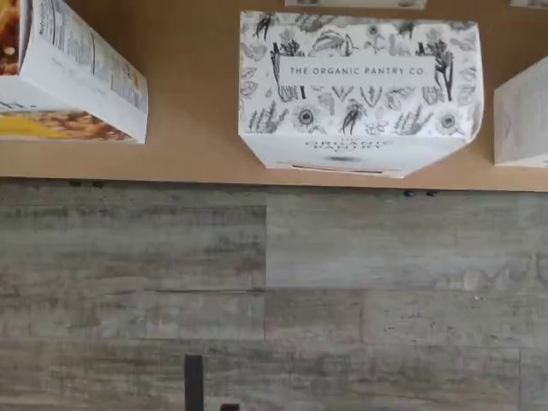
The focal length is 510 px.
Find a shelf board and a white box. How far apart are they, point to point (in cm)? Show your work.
Shelf board: at (181, 43), depth: about 45.0 cm
White box: at (345, 94), depth: about 25.9 cm
Difference across the image: about 14.8 cm
Depth difference = 45.0 - 25.9 = 19.1 cm
Straight-line distance = sqrt(difference across the image^2 + depth difference^2) = sqrt(14.8^2 + 19.1^2) = 24.2 cm
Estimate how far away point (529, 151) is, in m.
0.365
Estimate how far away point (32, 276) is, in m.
0.530
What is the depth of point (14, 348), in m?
0.529
